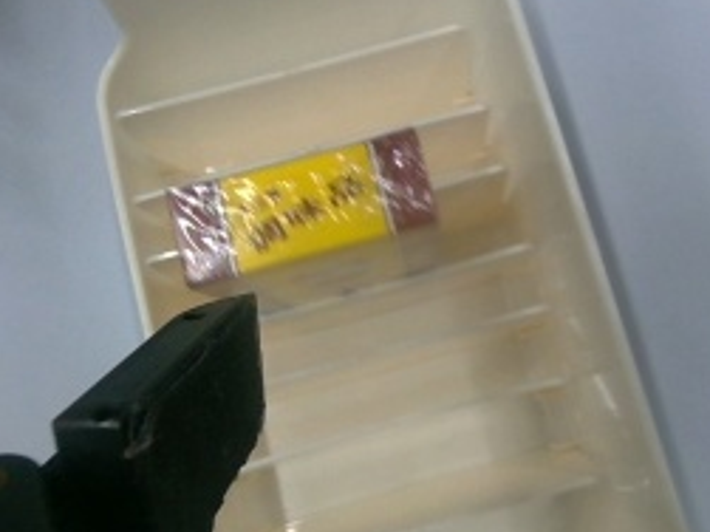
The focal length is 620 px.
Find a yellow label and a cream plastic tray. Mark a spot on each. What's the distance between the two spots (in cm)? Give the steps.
Yellow label: at (301, 205), depth ≈ 13.7 cm
Cream plastic tray: at (451, 507), depth ≈ 24.6 cm
Difference in the image plane ≈ 11.0 cm
Depth difference = 24.6 - 13.7 = 10.9 cm
Total distance = √(difference in the image plane² + depth difference²) = √(11.0² + 10.9²) = 15.5 cm
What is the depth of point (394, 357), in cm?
25.5
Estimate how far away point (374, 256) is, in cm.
14.8
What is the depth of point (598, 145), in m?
0.273
